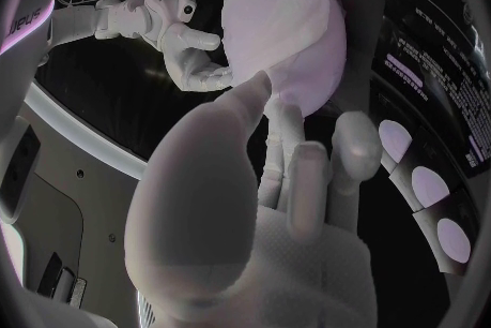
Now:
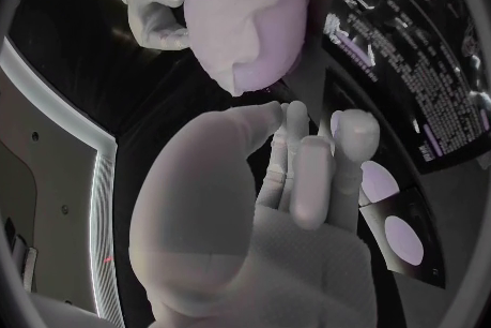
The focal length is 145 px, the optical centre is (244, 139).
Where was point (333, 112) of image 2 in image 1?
[380, 121]
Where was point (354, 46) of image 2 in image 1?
[405, 68]
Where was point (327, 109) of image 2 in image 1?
[375, 120]
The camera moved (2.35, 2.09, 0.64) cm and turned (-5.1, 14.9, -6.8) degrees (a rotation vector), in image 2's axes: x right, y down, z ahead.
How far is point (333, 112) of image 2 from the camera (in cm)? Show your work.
Same point in image 1: (380, 121)
Lens distortion: too large to triangulate
Depth by eye: about 22.4 cm
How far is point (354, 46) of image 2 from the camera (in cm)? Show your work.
Same point in image 1: (405, 68)
Lens distortion: too large to triangulate
Depth by eye: about 8.3 cm
